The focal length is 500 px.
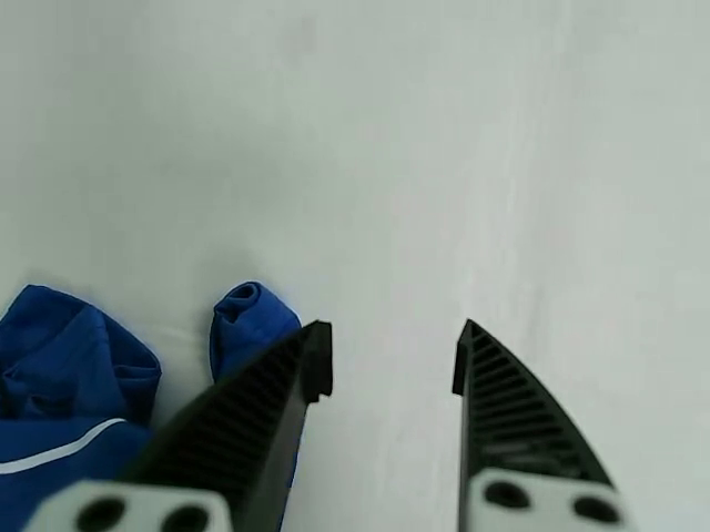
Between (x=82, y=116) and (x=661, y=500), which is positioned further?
(x=82, y=116)

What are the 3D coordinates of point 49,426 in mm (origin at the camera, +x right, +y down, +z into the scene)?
(-135, 70, 222)

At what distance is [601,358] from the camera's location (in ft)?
0.70

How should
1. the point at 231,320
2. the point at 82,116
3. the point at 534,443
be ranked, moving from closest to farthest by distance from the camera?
the point at 534,443 < the point at 231,320 < the point at 82,116

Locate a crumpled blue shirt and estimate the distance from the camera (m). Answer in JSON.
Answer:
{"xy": [67, 365], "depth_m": 0.230}

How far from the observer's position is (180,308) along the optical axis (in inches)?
9.64

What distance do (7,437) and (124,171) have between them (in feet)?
0.43

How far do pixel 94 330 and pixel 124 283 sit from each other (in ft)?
0.10

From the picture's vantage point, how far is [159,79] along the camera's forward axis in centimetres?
24.2

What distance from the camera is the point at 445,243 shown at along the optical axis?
22.3 centimetres

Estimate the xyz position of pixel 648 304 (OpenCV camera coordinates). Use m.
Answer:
(0.123, 0.015, 0.211)

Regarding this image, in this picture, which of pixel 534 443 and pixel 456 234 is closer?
pixel 534 443

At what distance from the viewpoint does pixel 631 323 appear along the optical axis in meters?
0.21

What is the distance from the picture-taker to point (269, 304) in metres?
0.21

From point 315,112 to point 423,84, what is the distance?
50 mm

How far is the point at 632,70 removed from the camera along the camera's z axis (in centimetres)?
20.9

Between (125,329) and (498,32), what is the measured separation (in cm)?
21.9

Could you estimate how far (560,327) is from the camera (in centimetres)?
21.7
